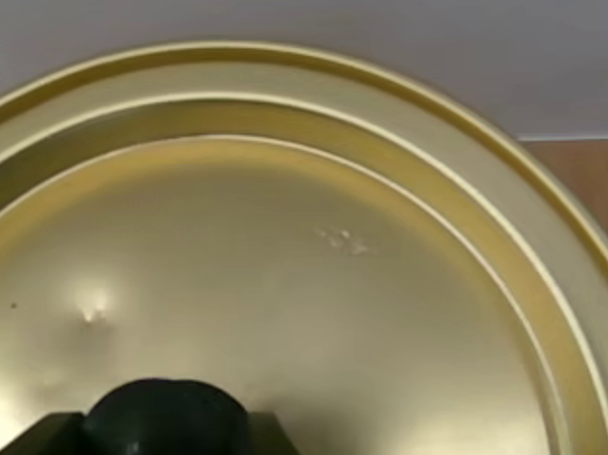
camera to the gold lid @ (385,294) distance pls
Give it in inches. 6.3 inches.
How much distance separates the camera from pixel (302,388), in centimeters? Somewhere near 15.3 centimeters.
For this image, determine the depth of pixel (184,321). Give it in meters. Maybe 0.160 meters.
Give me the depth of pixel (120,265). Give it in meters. The depth is 0.165 meters.
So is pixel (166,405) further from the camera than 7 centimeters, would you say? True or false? true
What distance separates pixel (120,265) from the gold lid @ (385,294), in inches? 2.3 inches or so.
